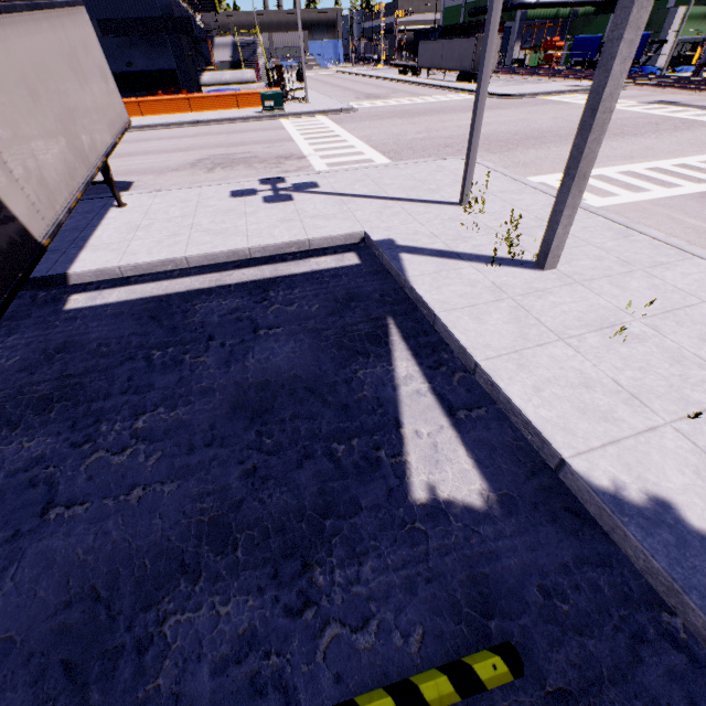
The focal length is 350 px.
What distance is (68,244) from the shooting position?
7777 millimetres

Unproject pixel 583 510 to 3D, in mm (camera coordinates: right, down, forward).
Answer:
(2517, 1720, 3863)

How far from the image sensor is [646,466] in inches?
127

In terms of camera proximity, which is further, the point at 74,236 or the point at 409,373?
the point at 74,236

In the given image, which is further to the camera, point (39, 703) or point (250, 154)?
point (250, 154)

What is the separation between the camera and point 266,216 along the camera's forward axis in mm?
8578

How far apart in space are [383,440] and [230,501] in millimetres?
1948

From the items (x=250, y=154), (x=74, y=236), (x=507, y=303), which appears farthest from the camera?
(x=250, y=154)

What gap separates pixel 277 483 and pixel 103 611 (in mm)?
1902

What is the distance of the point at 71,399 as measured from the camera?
16.9 feet

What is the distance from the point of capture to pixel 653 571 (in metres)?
2.69

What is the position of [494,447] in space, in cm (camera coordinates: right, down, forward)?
(178, 118, 443)

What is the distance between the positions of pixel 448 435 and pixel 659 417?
2.17 m

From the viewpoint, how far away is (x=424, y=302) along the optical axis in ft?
18.1

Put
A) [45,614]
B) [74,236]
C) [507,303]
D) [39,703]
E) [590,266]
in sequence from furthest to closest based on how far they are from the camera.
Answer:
[74,236] → [590,266] → [507,303] → [45,614] → [39,703]

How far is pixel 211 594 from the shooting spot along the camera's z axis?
3391 millimetres

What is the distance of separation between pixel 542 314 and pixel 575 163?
2.18 metres

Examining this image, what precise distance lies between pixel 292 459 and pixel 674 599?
11.8 feet

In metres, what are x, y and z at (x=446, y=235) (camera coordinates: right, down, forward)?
(1.92, -2.42, 7.29)

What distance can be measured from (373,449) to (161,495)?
2.54 m

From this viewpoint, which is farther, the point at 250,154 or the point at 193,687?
the point at 250,154

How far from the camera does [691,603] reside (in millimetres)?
2465

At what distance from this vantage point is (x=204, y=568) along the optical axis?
11.6 feet
